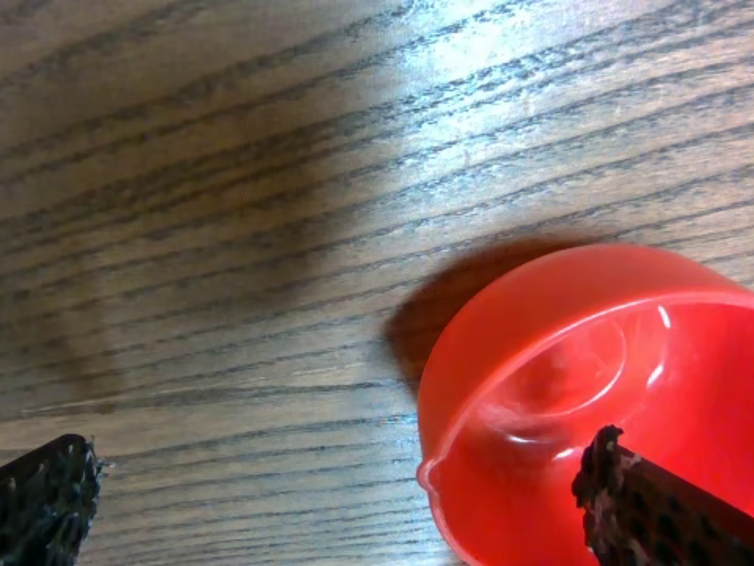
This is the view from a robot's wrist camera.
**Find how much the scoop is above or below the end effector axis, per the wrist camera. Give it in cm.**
1.8 up

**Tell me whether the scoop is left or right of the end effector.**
right

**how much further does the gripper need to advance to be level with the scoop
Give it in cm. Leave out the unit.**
1.6

